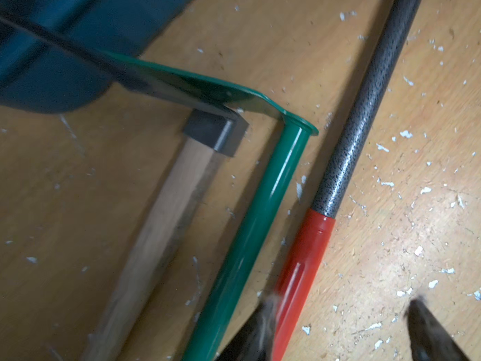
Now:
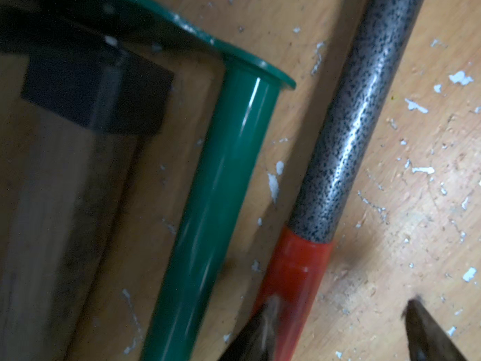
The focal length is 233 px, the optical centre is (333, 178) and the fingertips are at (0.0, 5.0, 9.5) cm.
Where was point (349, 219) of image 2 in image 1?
[344, 212]
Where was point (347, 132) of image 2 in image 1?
[345, 156]
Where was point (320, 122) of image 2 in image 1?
[330, 152]
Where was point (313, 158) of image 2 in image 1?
[327, 169]
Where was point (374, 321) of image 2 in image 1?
[359, 283]
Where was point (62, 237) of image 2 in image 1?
[181, 209]
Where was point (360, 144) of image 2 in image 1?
[352, 163]
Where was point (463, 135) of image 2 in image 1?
[409, 164]
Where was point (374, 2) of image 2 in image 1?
[360, 95]
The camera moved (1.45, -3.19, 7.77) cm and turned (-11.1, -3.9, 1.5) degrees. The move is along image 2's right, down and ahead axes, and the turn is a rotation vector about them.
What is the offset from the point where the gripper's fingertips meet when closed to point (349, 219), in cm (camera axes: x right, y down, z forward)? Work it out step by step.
Match in image 1: (344, 212)
Lens distortion: small
Without the rotation = (344, 212) rotated by (11.1, 3.9, -1.5) degrees = (360, 166)
Disparity in y = 166 - 219 = -53 px
Pixels from centre = 166 - 178 = -12 px
Depth = (focal length * move down - pixels from centre * move ahead) / disparity = (233 * (-3.19) - (-12) * 7.77) / (-53) = (-743.27 - (-93.24)) / (-53) = -650.03 / (-53) = 12.3 cm
Right of the camera = (x - centre x) * depth / focal length = (349 - 333) * 12.3 / 233 = 0.8 cm
Down from the camera = (y - centre y) * depth / focal length = (219 - 178) * 12.3 / 233 = 2.2 cm
Offset = (right, down, depth) - fingertips = (0.8, 2.2, 12.3) - (0.0, 5.0, 9.5) = (0.8, -2.8, 2.8) cm
Between the fingers? no
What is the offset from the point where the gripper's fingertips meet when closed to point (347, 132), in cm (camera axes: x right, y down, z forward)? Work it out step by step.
Match in image 1: (345, 156)
Lens distortion: small
Without the rotation = (345, 156) rotated by (11.1, 3.9, -1.5) degrees = (361, 108)
Disparity in y = 108 - 132 = -24 px
Pixels from centre = 108 - 178 = -70 px
Depth = (focal length * move down - pixels from centre * move ahead) / disparity = (233 * (-3.19) - (-70) * 7.77) / (-24) = (-743.27 - (-543.9)) / (-24) = -199.37 / (-24) = 8.3 cm
Right of the camera = (x - centre x) * depth / focal length = (347 - 333) * 8.3 / 233 = 0.5 cm
Down from the camera = (y - centre y) * depth / focal length = (132 - 178) * 8.3 / 233 = -1.6 cm
Offset = (right, down, depth) - fingertips = (0.5, -1.6, 8.3) - (0.0, 5.0, 9.5) = (0.5, -6.6, -1.2) cm
Between the fingers? no
